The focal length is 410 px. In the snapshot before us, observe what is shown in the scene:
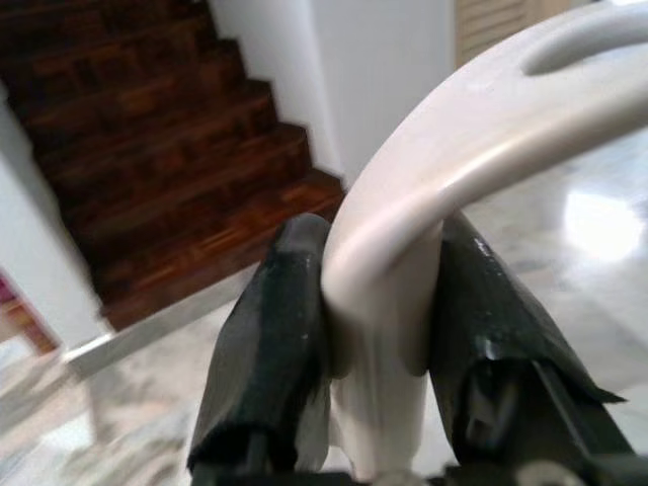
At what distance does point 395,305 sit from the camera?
0.211ft

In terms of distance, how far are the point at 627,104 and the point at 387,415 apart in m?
0.071

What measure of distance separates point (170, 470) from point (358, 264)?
1.032m

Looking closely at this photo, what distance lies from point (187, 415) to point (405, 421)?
1039 mm

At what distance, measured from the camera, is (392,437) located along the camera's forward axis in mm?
89

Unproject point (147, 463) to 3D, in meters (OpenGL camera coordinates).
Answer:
(-0.398, -0.505, -0.914)

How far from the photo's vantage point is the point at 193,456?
0.213 feet

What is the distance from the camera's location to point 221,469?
62 mm

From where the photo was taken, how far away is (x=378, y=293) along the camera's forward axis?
0.062 metres

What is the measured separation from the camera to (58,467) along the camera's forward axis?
946 mm

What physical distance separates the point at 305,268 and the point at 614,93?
0.184 ft

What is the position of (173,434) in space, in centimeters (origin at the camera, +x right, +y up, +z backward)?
(-35.4, -46.1, -95.5)

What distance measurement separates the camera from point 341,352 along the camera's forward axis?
0.224 feet

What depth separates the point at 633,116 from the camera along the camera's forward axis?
6.9 cm

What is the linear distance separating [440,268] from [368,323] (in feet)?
0.051

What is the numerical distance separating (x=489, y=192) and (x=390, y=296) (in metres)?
0.023

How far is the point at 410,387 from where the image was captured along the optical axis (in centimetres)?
8.2

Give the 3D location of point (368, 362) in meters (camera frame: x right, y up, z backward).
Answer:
(0.007, -0.022, -0.072)
